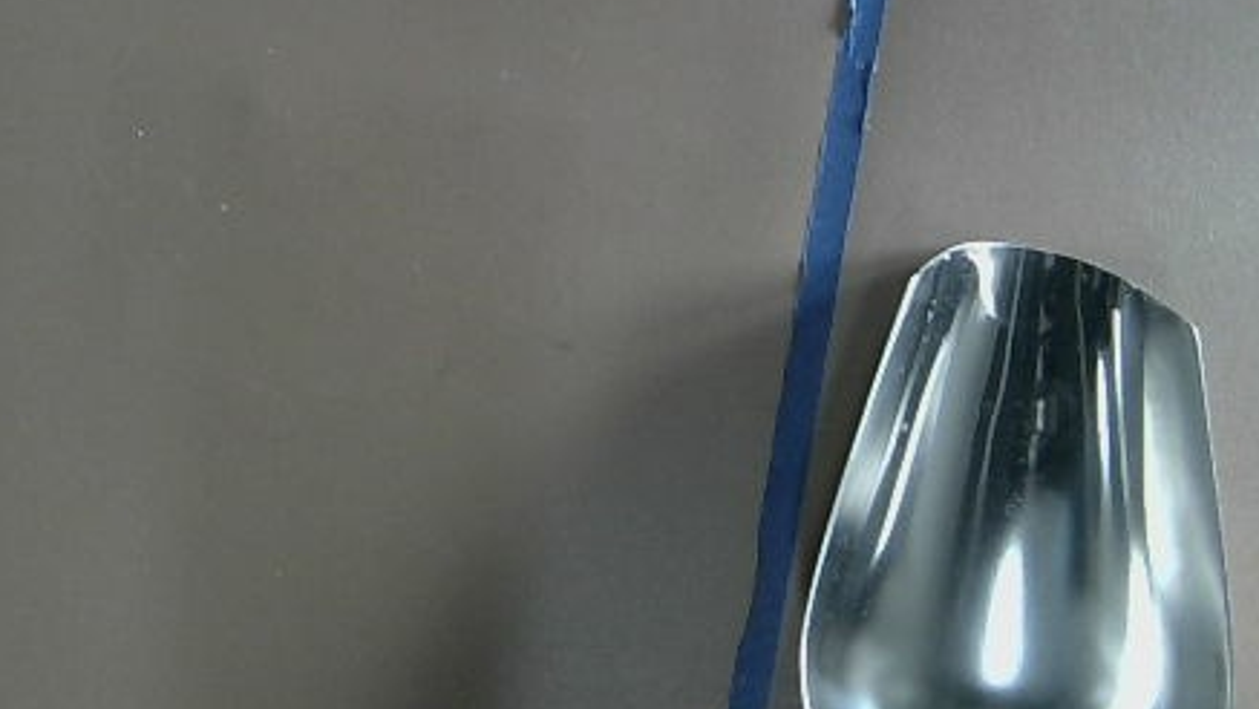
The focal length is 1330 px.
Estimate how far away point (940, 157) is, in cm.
34.9
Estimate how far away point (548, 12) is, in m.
0.355
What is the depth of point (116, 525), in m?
0.360
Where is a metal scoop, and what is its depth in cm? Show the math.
Pixel: (1015, 638)
Edges: (819, 559), (1222, 559)
Size in pixels = 1222 − 819 = 403 px
Real size ≈ 9.8 cm
Depth = focal length × real size / size in pixels = 1330 × 9.8 / 403 = 32.3 cm
